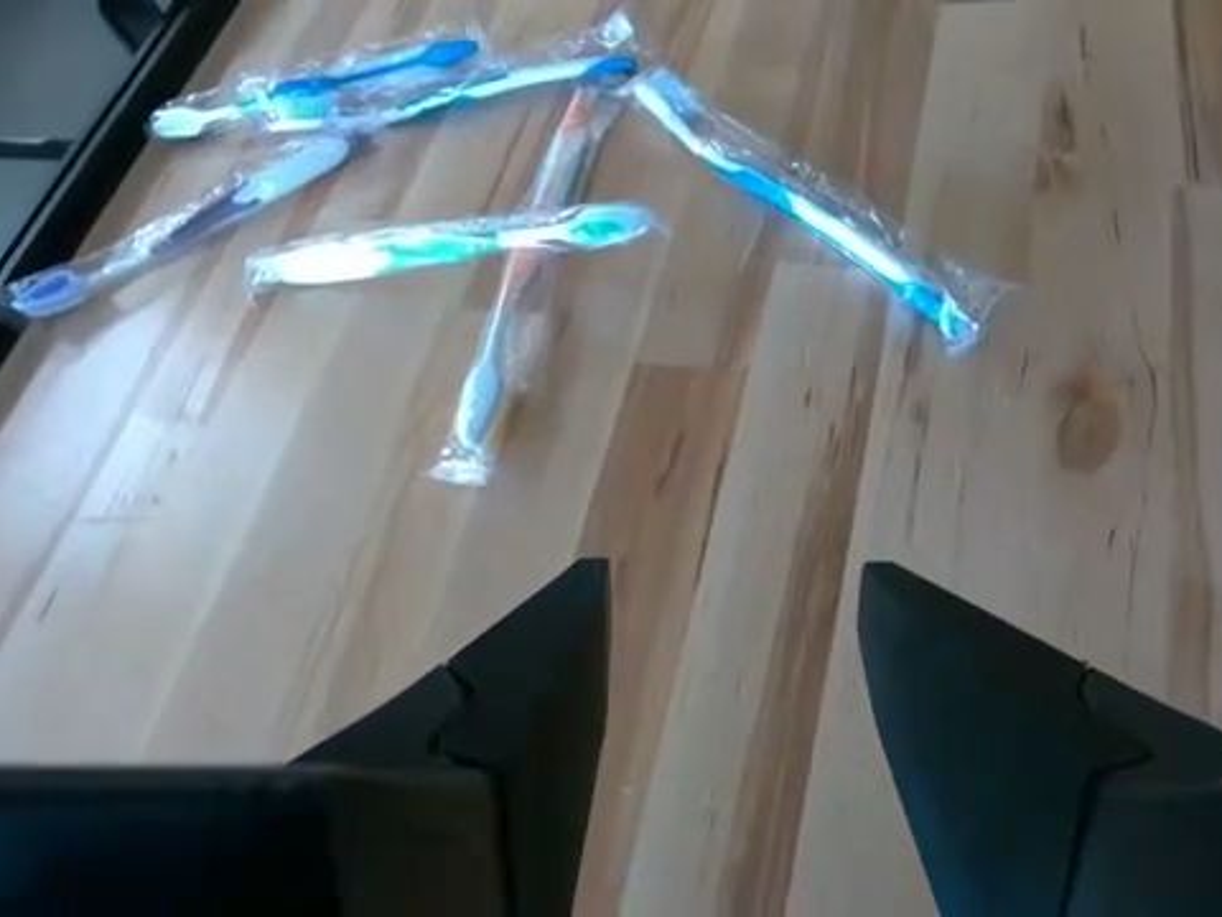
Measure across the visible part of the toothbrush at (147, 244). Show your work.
Real size ≈ 17.7 cm
Edges: (15, 309), (351, 144)
Size in pixels = √((351 - 15)² + (309 - 144)²) = 374 px
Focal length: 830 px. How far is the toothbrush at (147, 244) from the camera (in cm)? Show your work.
Distance from the camera = focal length · real size / size in pixels = 830 · 17.7 / 374 = 39.3 cm
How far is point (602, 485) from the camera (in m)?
0.291
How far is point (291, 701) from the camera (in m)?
0.281
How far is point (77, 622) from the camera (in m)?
0.318
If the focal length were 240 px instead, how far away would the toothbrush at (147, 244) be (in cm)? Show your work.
Distance from the camera = focal length · real size / size in pixels = 240 · 17.7 / 374 = 11.4 cm
